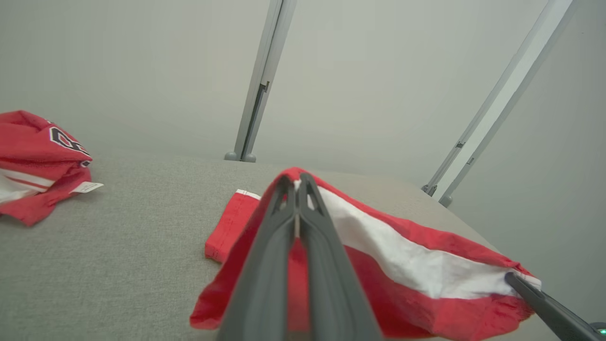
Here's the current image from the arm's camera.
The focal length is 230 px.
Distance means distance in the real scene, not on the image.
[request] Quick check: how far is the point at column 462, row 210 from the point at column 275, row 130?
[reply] approx. 99 centimeters
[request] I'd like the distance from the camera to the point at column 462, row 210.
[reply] approx. 112 centimeters
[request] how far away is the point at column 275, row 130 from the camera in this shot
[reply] approx. 81 centimeters
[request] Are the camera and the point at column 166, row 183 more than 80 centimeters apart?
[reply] no
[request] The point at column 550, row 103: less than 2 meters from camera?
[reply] yes
